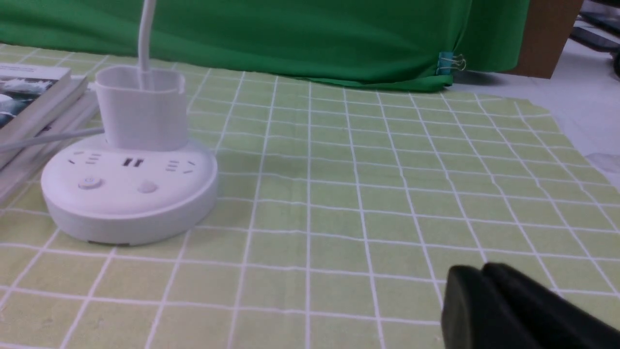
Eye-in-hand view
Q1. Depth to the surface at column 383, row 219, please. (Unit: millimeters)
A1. About 386 millimeters

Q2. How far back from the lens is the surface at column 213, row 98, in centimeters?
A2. About 54.3 centimeters

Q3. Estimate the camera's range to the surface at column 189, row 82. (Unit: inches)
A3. About 22.5 inches

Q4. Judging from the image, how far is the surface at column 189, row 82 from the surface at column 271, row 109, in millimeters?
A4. About 122 millimeters

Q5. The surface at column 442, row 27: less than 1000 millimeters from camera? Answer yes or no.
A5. Yes

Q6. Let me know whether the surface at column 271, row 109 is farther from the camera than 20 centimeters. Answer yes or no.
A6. Yes

